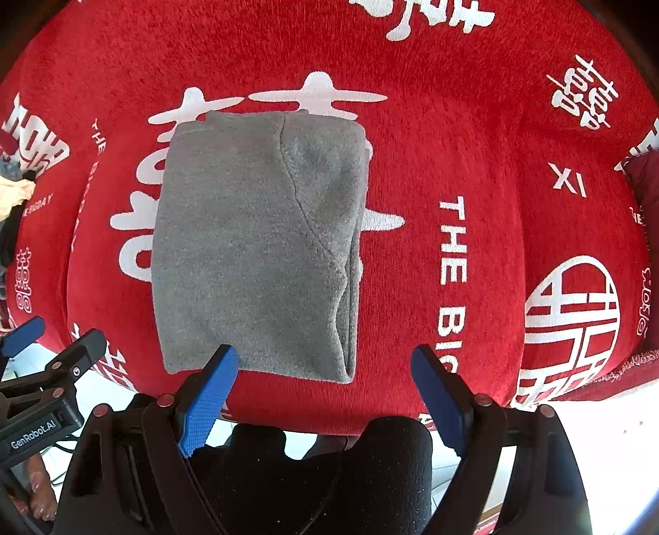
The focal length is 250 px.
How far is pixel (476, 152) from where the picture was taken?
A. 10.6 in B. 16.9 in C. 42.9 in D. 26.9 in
A
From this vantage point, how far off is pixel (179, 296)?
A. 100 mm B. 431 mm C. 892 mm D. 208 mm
D
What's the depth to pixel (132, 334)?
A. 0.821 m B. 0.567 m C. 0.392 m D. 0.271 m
D
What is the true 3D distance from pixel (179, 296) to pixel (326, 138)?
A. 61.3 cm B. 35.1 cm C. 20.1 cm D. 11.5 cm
C
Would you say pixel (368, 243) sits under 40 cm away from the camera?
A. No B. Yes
B
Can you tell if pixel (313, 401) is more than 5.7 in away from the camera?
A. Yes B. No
A
